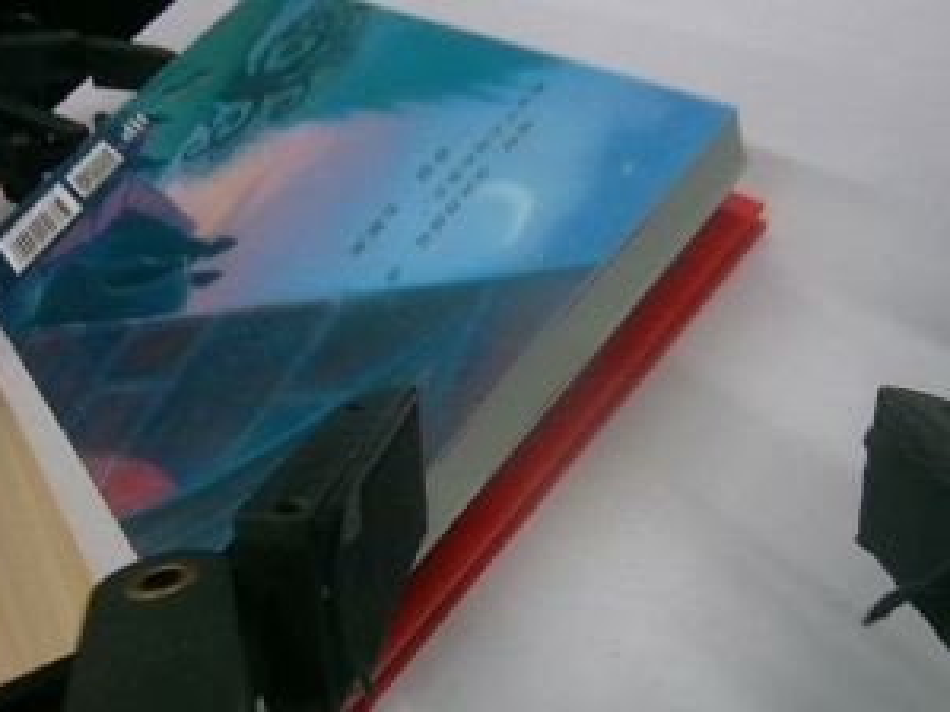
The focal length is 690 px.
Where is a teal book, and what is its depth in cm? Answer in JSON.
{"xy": [386, 198], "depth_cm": 18.6}
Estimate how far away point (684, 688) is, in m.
0.15
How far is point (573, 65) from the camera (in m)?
0.18
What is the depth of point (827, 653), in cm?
14.2
